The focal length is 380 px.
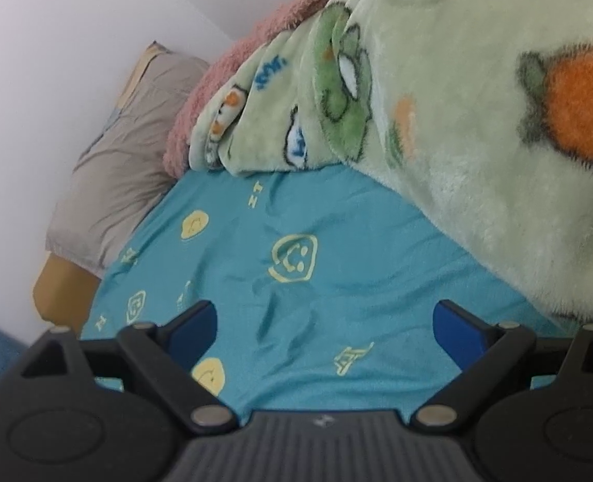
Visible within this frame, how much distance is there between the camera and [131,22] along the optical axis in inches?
40.16

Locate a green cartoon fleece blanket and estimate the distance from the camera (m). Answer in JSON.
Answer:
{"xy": [526, 151], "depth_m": 0.144}

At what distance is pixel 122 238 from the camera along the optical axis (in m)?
0.92

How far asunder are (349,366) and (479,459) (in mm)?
262

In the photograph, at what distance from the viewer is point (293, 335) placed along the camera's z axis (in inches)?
14.42

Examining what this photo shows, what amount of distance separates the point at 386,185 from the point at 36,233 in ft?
3.81

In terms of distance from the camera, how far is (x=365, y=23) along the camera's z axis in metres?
0.31

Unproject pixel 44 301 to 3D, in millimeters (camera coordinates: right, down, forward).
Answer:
(-795, 202, 1013)

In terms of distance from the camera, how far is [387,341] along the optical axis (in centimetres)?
29.4

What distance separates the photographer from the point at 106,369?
85 millimetres

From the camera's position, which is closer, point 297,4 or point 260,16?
point 297,4

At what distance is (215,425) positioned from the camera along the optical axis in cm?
5.8

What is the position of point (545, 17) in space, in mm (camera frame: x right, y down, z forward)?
(114, -102, 127)

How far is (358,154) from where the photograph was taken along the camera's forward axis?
0.38 metres

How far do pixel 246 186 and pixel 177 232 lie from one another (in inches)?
8.57

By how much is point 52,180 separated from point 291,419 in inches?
50.17

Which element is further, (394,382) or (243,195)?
(243,195)

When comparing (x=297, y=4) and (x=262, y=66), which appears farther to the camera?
(x=262, y=66)
